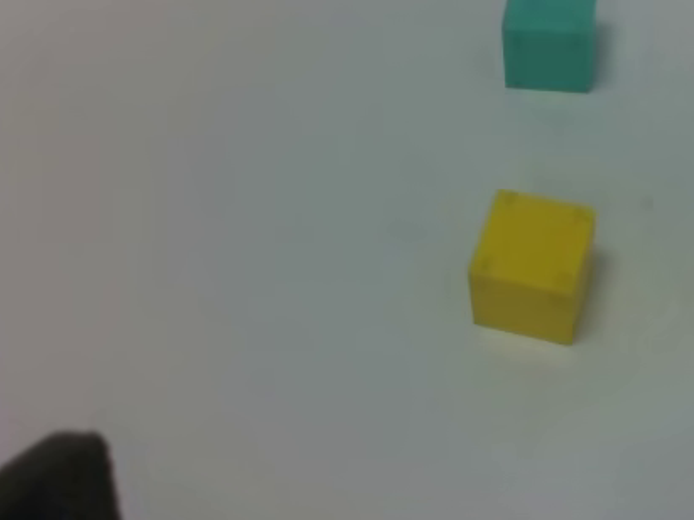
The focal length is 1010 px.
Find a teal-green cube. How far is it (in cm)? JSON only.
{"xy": [549, 21], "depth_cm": 46.1}
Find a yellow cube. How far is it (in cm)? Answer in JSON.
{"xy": [534, 250], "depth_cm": 38.5}
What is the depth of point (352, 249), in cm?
43.9
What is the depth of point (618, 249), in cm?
43.2
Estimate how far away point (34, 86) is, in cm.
51.0
